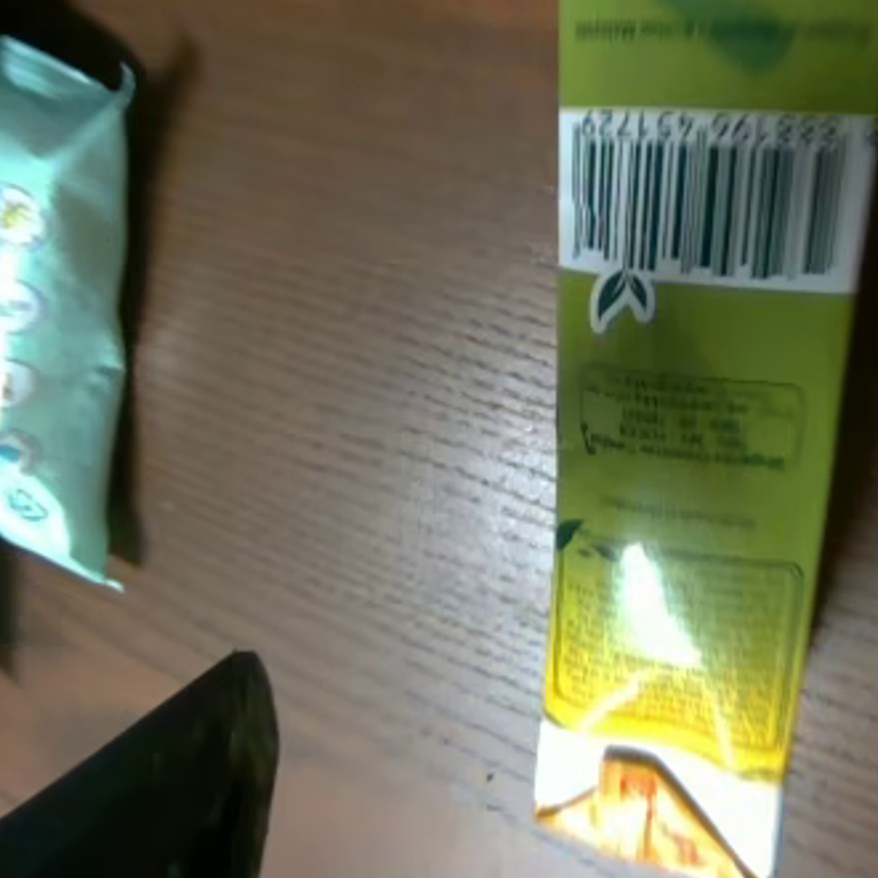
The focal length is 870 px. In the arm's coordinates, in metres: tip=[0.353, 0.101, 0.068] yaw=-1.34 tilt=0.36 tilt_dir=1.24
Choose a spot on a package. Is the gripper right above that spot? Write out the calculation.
Package: pixel (19, 121)
Where the gripper would land: (655, 551)
Error right in the picture ≈ -0.134 m
Error up in the picture ≈ 0.069 m
Picture right, in the arm's axes = (cos(yaw), sin(yaw)) = (cos(-1.34), sin(-1.34)) = (0.229, -0.973)
Picture up, in the arm's axes = (-sin(yaw), cos(yaw)) = (0.973, 0.229)
Move = error right × picture right + error up × picture up = -0.134 × (0.229, -0.973) + 0.069 × (0.973, 0.229) = (0.036, 0.146) m
Goal = tip + move = (0.353, 0.101) + (0.036, 0.146) = (0.389, 0.247) m
Length of the move = √(0.036² + 0.146²) = 0.150 m
Lined up (within 0.02 m)? 0.150 ≥ 0.02, so no
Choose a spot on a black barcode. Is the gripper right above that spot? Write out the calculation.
Black barcode: pixel (711, 198)
Where the gripper would land: (655, 551)
Error right in the picture ≈ 0.008 m
Error up in the picture ≈ 0.055 m
Picture right, in the arm's axes = (cos(yaw), sin(yaw)) = (cos(-1.34), sin(-1.34)) = (0.229, -0.973)
Picture up, in the arm's axes = (-sin(yaw), cos(yaw)) = (0.973, 0.229)
Move = error right × picture right + error up × picture up = 0.008 × (0.229, -0.973) + 0.055 × (0.973, 0.229) = (0.055, 0.005) m
Goal = tip + move = (0.353, 0.101) + (0.055, 0.005) = (0.408, 0.106) m
Length of the move = √(0.055² + 0.005²) = 0.055 m
Lined up (within 0.02 m)? 0.055 ≥ 0.02, so no
